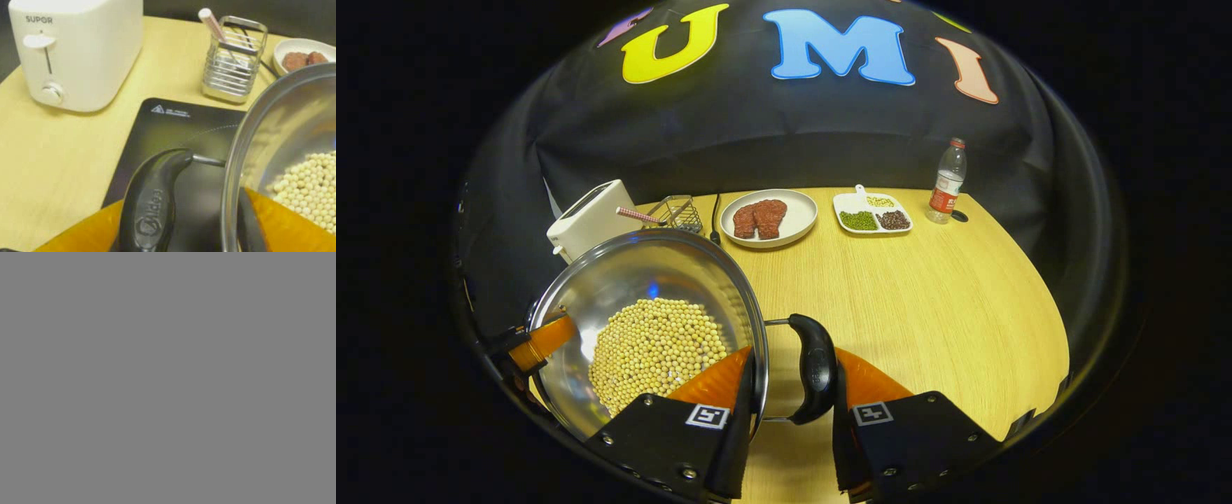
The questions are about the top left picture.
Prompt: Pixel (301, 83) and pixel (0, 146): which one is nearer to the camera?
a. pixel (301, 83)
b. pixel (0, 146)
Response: a

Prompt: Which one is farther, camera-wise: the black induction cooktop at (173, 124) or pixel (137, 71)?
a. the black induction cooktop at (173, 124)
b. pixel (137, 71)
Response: b

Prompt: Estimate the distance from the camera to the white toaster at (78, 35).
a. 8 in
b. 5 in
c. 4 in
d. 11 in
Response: d

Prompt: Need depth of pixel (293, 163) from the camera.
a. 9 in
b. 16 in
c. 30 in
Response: a

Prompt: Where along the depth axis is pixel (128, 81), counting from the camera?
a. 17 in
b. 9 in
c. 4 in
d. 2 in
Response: a

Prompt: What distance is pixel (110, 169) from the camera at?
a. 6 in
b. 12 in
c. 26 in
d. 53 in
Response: b

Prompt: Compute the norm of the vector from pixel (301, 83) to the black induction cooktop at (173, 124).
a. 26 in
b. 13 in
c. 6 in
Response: c

